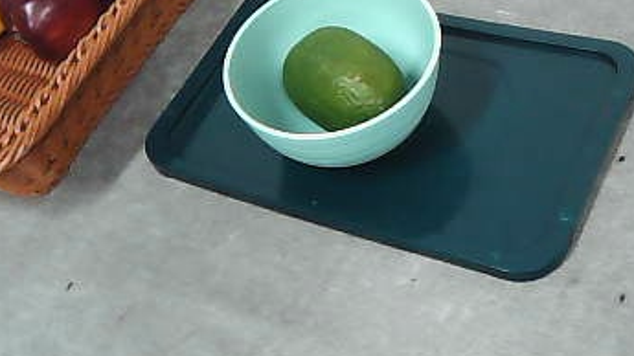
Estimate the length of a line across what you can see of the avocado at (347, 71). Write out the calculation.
Actual size ≈ 5.4 cm
Endpoints: (304, 115), (374, 45)
Size in the image = √((374 - 304)² + (115 - 45)²) = 99 px
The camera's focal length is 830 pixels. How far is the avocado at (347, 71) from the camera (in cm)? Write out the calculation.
Distance = focal length · actual size / size in the image = 830 · 5.4 / 99 = 45.3 cm
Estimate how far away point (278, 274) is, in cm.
44.7
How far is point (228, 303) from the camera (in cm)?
44.4
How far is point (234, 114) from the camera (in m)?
0.516
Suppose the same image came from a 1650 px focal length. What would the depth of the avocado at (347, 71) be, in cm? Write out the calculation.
Distance = focal length · actual size / size in the image = 1650 · 5.4 / 99 = 90.0 cm
